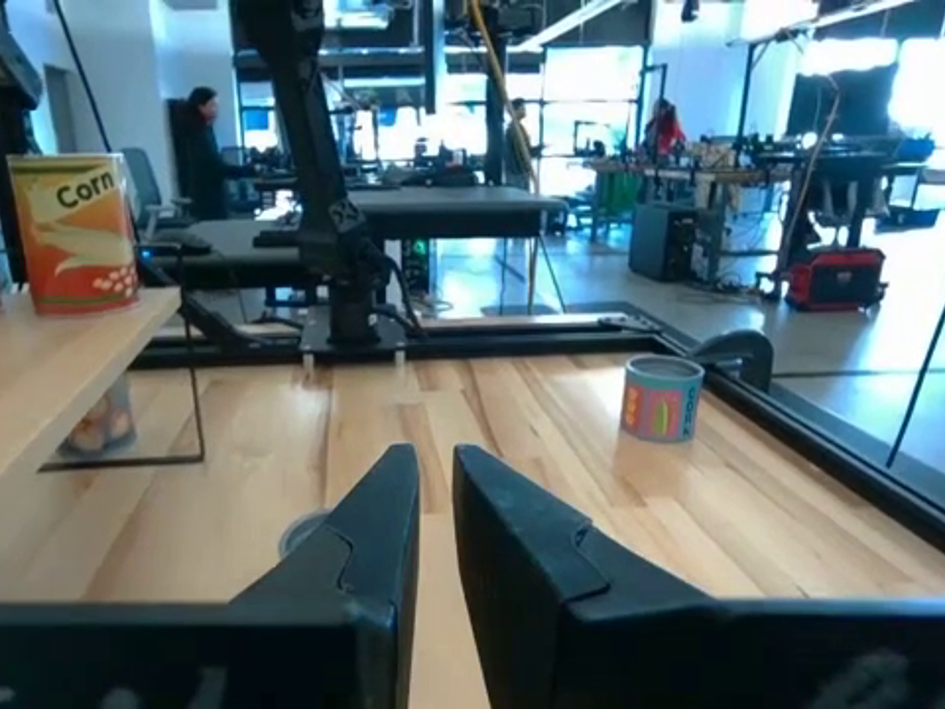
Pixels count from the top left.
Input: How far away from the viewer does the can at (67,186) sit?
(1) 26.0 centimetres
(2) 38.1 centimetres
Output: 2
